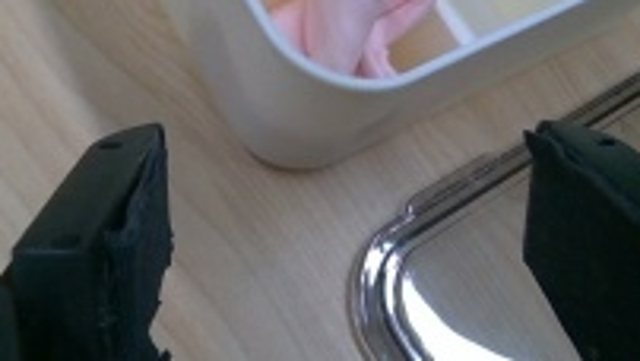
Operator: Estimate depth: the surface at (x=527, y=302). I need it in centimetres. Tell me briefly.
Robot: The camera is separated from the surface at (x=527, y=302) by 23.9 cm.
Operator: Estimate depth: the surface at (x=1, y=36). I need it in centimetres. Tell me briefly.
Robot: The camera is separated from the surface at (x=1, y=36) by 22.0 cm.
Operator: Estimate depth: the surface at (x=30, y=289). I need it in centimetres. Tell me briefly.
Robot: The camera is separated from the surface at (x=30, y=289) by 6.8 cm.
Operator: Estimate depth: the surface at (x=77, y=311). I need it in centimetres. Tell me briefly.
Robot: The camera is separated from the surface at (x=77, y=311) by 6.9 cm.
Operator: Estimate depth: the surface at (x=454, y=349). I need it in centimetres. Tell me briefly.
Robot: The camera is separated from the surface at (x=454, y=349) by 22.6 cm.
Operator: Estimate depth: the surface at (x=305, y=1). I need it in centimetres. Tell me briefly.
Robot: The camera is separated from the surface at (x=305, y=1) by 22.5 cm.
